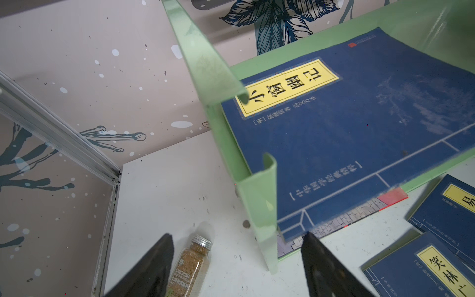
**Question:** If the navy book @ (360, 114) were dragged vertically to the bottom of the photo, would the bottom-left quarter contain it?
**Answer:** no

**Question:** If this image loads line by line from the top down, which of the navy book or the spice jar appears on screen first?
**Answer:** the navy book

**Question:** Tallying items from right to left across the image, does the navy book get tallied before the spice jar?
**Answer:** yes

